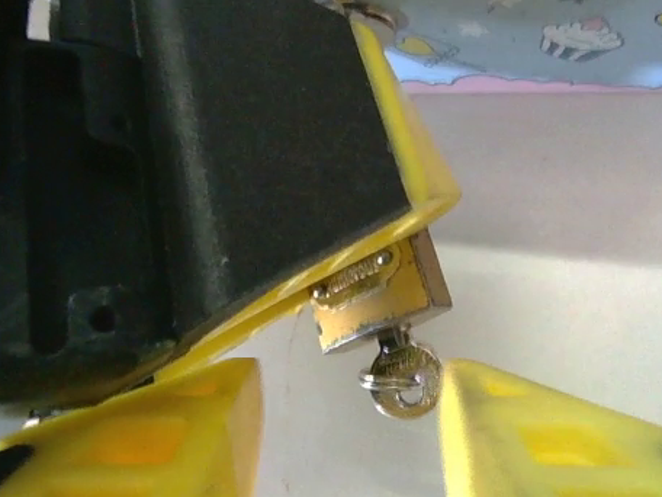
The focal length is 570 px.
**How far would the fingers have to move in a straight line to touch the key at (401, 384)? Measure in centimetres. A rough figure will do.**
2 centimetres

